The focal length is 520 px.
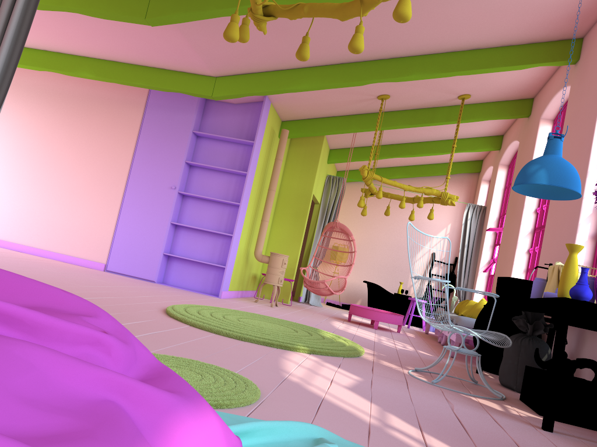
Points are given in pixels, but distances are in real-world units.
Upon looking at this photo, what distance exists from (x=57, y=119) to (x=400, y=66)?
17.5 feet

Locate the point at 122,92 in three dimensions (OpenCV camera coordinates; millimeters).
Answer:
(-2735, -2123, 8019)

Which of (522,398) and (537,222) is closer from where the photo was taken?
(522,398)

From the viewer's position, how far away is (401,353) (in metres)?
5.57

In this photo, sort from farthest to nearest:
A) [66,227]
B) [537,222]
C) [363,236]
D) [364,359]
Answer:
[363,236]
[66,227]
[537,222]
[364,359]

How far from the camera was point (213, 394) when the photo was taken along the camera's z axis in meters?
2.20

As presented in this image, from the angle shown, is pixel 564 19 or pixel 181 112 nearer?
pixel 564 19

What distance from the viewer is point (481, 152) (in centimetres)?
1156

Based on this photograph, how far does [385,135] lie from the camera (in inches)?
391

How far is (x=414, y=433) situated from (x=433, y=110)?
6956mm

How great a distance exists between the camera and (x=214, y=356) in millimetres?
3166

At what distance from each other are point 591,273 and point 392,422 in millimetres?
3600

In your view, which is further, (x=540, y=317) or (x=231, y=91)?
(x=231, y=91)

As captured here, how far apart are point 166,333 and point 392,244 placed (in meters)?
9.45

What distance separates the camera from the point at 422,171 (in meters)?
12.4

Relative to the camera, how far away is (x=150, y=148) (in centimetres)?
782

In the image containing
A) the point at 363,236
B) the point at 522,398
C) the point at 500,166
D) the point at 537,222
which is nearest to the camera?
the point at 522,398

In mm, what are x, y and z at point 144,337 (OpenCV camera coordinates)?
(-978, 691, 3291)

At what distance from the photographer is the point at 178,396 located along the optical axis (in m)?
1.17

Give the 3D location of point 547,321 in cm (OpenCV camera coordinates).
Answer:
(247, 92, 513)

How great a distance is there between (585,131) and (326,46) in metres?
3.05

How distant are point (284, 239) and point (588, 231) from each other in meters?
5.46

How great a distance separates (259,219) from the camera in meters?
8.73
